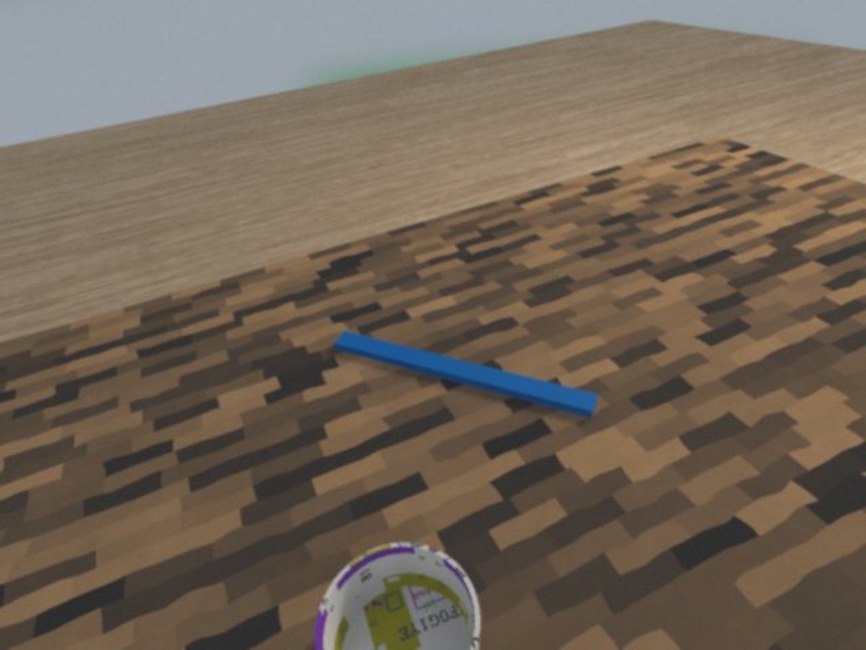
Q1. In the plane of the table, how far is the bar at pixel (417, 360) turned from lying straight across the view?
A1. Approximately 26°.

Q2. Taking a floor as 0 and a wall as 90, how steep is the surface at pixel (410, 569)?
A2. Approximately 86°.

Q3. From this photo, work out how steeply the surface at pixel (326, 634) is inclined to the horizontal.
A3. Approximately 86°.

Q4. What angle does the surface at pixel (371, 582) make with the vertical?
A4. Approximately 4°.

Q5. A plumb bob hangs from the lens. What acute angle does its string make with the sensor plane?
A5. Approximately 37°.

